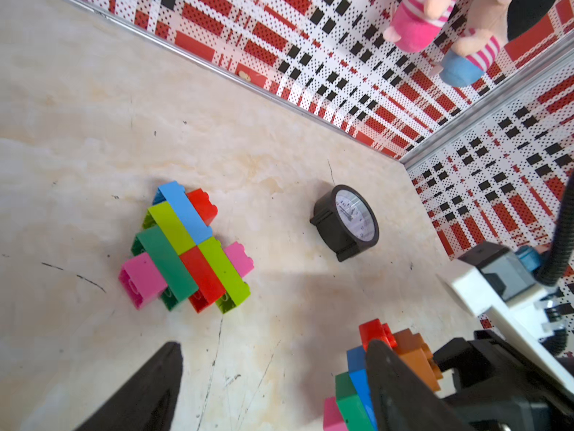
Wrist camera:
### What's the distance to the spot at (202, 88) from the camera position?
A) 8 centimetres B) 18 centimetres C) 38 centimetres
C) 38 centimetres

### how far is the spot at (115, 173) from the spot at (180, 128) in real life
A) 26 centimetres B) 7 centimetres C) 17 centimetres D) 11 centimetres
D) 11 centimetres

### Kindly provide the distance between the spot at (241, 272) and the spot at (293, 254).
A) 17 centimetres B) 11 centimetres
B) 11 centimetres

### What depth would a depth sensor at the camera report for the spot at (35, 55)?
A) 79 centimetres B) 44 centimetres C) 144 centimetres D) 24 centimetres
D) 24 centimetres

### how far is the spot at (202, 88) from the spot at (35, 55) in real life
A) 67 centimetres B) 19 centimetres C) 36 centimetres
B) 19 centimetres

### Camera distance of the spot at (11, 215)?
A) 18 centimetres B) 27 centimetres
A) 18 centimetres

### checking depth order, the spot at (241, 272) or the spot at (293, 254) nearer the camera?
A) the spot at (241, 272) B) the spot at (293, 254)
A) the spot at (241, 272)

